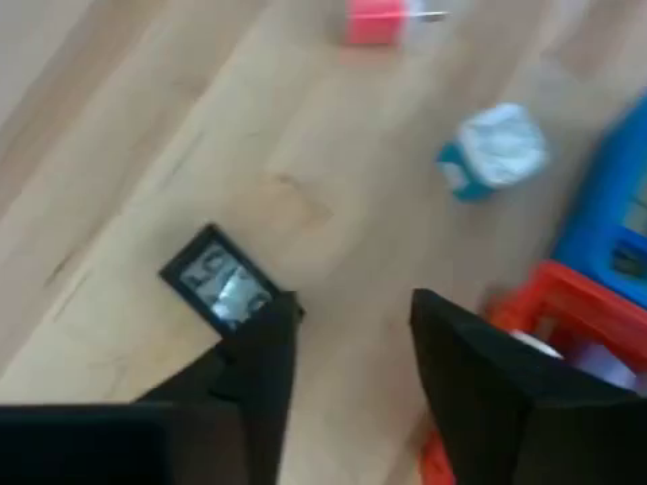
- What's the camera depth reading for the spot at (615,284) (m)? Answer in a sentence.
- The spot at (615,284) is at a depth of 0.17 metres.
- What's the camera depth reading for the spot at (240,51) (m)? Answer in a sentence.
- The spot at (240,51) is at a depth of 0.23 metres.
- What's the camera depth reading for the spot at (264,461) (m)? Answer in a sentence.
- The spot at (264,461) is at a depth of 0.07 metres.
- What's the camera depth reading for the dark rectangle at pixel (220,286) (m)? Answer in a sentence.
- The dark rectangle at pixel (220,286) is at a depth of 0.21 metres.
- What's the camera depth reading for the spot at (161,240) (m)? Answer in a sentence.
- The spot at (161,240) is at a depth of 0.22 metres.
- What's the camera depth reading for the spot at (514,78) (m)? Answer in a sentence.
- The spot at (514,78) is at a depth of 0.24 metres.
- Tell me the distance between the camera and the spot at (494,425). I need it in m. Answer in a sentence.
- In this image, the depth of the spot at (494,425) is roughly 0.07 metres.
